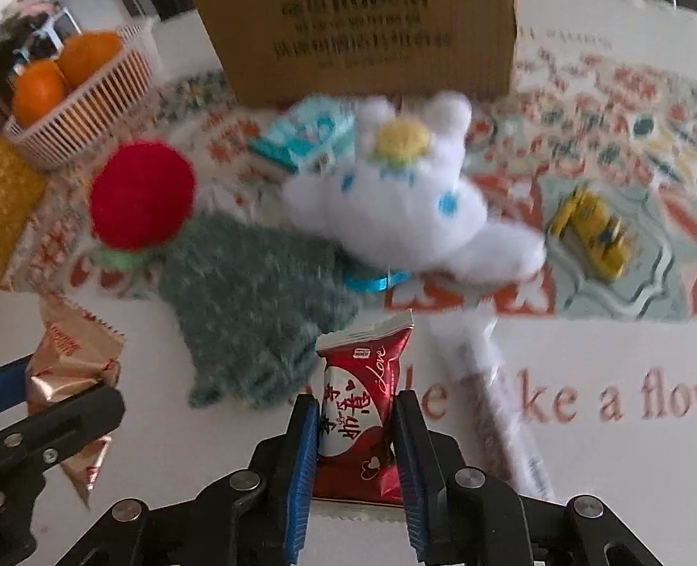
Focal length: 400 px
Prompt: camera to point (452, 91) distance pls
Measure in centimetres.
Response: About 27.7 centimetres from the camera.

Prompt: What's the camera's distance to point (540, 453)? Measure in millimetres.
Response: Close to 156 millimetres.

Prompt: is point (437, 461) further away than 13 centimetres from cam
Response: no

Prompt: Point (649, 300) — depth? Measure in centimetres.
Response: The depth is 17.8 centimetres.

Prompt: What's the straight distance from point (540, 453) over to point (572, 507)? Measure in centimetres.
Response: I get 11.1 centimetres.

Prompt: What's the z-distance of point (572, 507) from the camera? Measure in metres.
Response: Roughly 0.061 metres.

